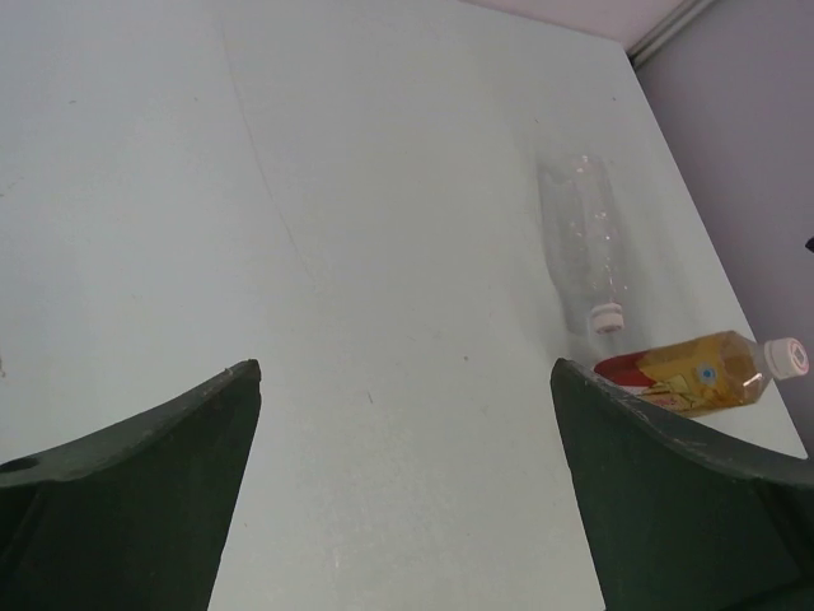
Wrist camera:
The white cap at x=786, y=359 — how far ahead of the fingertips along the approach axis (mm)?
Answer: Depth-wise, along the approach, the white cap at x=786, y=359 lies in front of the fingers by 129 mm.
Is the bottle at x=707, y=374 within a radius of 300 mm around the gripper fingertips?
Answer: Nope.
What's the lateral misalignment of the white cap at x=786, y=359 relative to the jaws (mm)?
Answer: Compared with the fingertips, the white cap at x=786, y=359 sits off to the side by 291 mm right.
